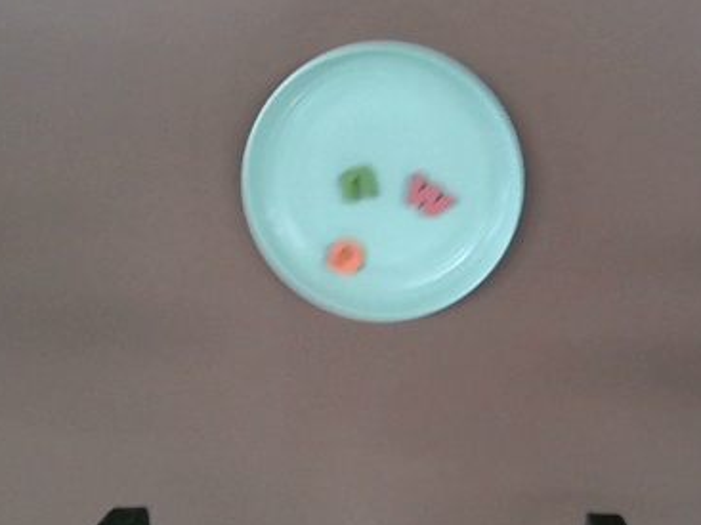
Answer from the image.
Less than 700 millimetres between the lens and the green plate near (295,107)? Yes.
Less than 320 millimetres between the lens and the spot at pixel (316,16)? No.
Less than 400 millimetres between the lens and the spot at pixel (310,329)? No.
Less than 300 millimetres between the lens and the spot at pixel (658,102)? No.
Less than 700 millimetres between the lens and the spot at pixel (686,224)? Yes.
Less than 300 millimetres between the lens and the spot at pixel (575,52)? No.
The spot at pixel (518,2) closer than 1000 millimetres to the lens? Yes.
Range to the spot at pixel (417,310), in mm? Approximately 554 millimetres.
